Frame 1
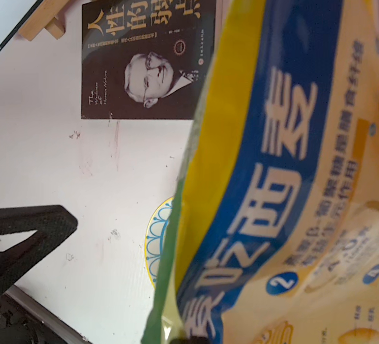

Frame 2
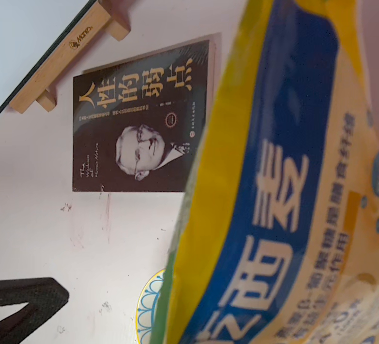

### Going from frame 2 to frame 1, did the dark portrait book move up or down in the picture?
up

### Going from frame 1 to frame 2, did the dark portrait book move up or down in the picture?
down

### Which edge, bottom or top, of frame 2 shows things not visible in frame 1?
top

